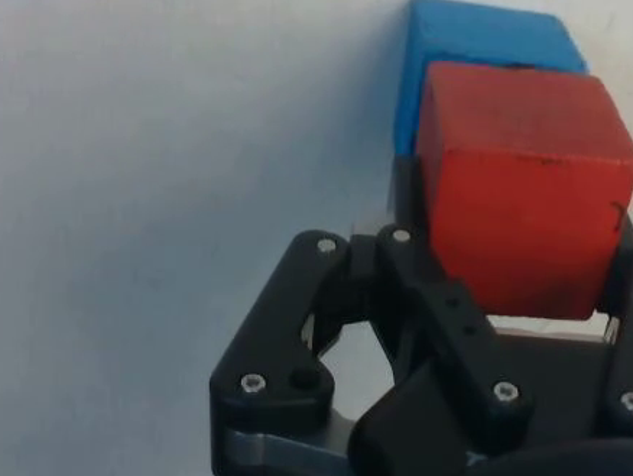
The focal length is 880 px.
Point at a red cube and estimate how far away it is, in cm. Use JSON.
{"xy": [529, 155], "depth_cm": 18.0}
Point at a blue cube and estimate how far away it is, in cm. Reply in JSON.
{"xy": [455, 32], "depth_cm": 26.9}
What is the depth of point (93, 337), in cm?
37.4
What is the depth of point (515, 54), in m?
0.261
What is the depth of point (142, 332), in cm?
37.3
